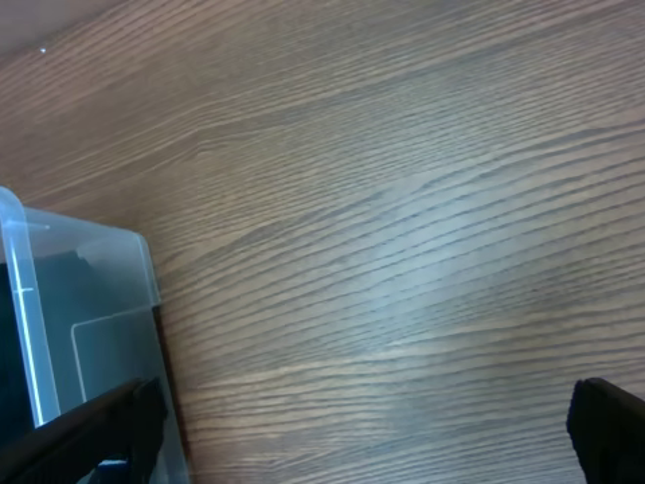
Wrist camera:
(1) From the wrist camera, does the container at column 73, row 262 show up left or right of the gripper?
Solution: Left.
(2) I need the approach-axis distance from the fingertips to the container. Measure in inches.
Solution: 7.9 in.
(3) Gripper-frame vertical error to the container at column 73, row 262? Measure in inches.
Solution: Down by 2.8 in.
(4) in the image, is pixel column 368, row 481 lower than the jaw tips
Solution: Yes.
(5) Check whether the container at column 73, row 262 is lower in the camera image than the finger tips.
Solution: No.
